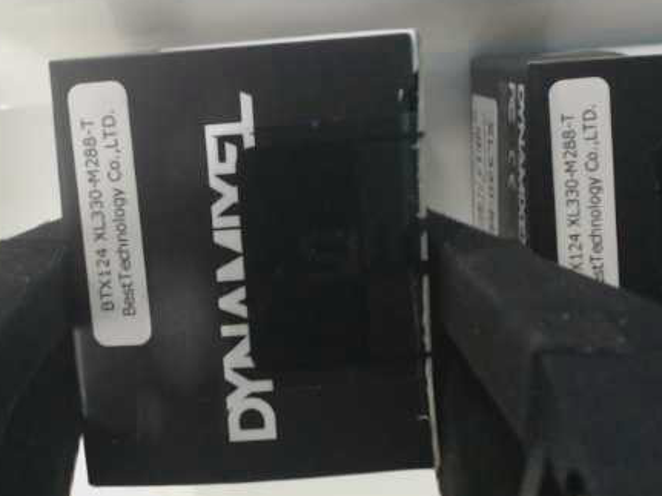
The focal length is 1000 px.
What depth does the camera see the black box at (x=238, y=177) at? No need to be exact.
roughly 13 centimeters
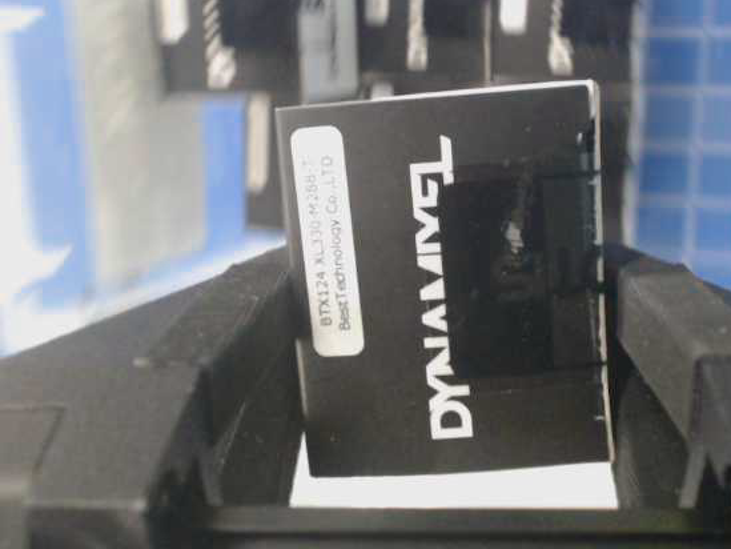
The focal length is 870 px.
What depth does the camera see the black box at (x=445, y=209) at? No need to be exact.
roughly 13 centimeters
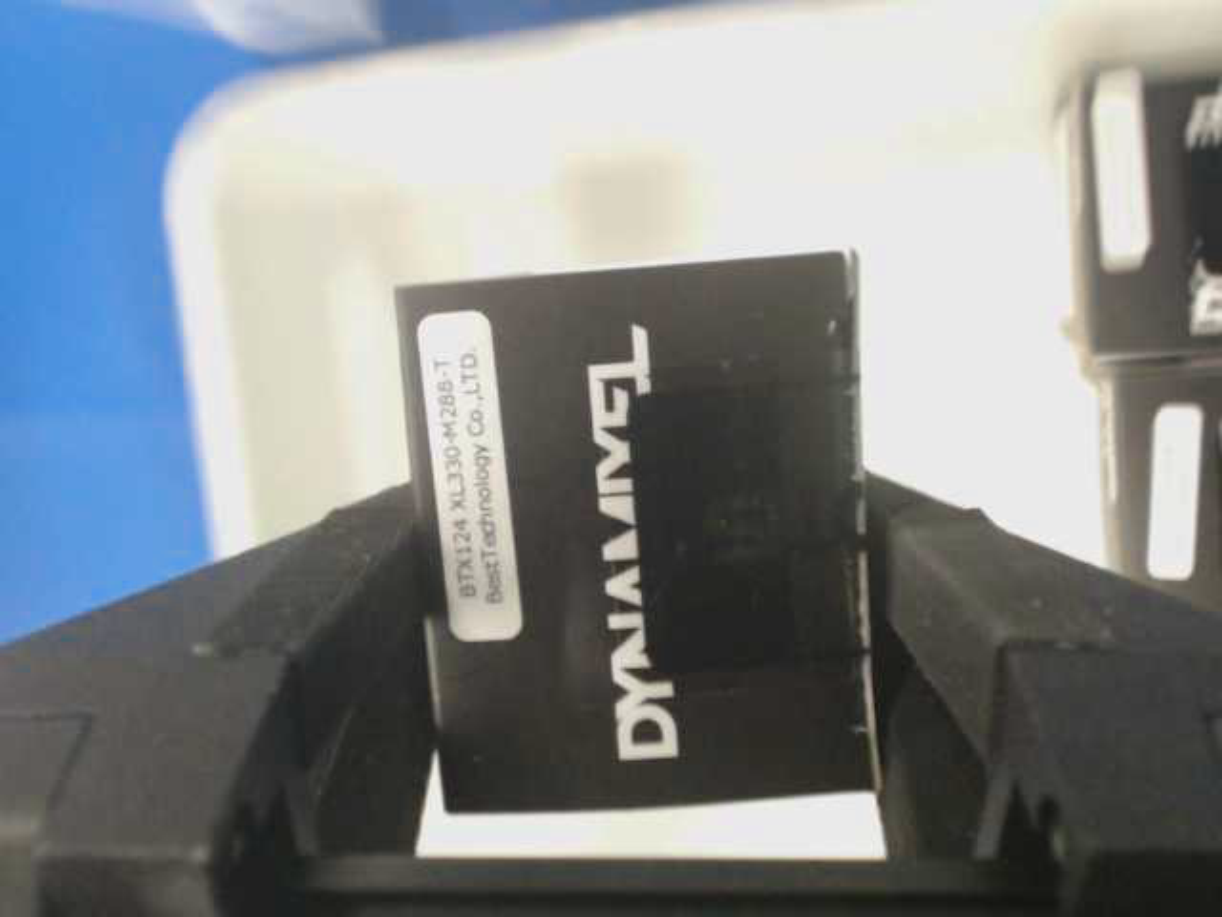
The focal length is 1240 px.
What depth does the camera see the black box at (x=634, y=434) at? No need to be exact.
roughly 13 centimeters
